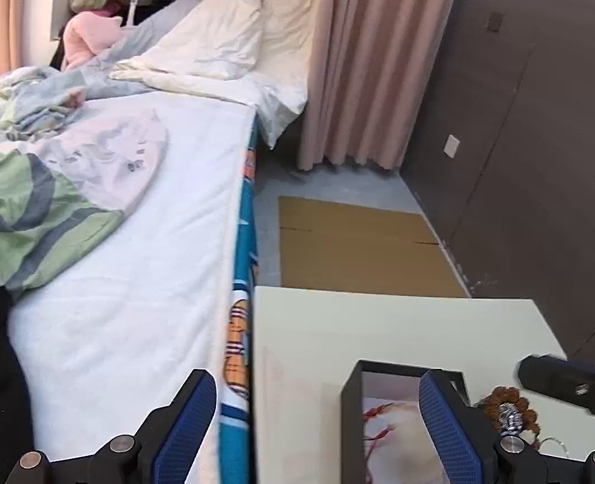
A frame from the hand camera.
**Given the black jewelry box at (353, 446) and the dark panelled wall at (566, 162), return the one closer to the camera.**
The black jewelry box, by the look of it.

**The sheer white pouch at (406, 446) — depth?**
It's roughly 25.5 cm from the lens.

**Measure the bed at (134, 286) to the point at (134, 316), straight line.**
Straight line: 4.6 cm.

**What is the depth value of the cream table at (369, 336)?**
Estimated at 36.8 cm.

